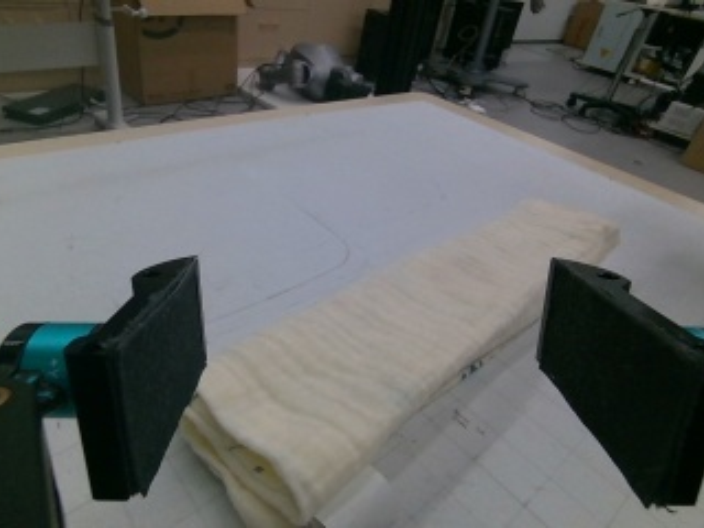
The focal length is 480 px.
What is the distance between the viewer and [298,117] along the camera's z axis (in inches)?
19.67

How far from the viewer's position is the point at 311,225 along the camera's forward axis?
1.070 feet

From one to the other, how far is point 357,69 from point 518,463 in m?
3.278

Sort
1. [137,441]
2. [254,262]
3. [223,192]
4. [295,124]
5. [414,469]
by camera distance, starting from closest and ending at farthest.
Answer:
1. [137,441]
2. [414,469]
3. [254,262]
4. [223,192]
5. [295,124]

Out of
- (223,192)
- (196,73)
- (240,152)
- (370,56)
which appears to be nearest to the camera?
(223,192)

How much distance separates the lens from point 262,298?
25.7 cm

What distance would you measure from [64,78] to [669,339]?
2.560 meters

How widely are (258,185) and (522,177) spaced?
10.01 inches

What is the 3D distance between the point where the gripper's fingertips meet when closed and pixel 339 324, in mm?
104

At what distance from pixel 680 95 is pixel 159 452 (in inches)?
151.23

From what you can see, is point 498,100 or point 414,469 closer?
point 414,469

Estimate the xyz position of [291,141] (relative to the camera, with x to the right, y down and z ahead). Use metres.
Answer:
(-0.057, -0.113, 0.441)

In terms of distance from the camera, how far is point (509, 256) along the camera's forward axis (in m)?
0.283

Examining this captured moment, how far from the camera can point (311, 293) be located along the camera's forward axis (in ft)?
0.878

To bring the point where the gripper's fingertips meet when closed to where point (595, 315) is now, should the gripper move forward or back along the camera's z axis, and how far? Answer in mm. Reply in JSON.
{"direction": "back", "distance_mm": 27}

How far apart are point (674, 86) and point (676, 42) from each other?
0.352 metres

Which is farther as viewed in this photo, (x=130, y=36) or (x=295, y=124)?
(x=130, y=36)

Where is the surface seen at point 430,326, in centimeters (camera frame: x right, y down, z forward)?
(3.5, 2.9, 22.2)

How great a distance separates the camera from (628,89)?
12.621 ft

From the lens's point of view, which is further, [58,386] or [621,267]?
[621,267]

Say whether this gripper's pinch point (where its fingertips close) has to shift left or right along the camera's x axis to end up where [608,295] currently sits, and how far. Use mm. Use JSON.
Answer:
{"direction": "right", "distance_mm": 41}

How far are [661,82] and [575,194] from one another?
430.6 cm

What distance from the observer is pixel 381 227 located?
0.340 m

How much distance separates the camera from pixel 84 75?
202.3cm

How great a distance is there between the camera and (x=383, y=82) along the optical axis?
4.827 feet

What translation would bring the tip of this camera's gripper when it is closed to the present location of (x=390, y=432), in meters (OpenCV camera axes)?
(0.010, 0.053, 0.059)

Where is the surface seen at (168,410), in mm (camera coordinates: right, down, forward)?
(-32, 25, 80)
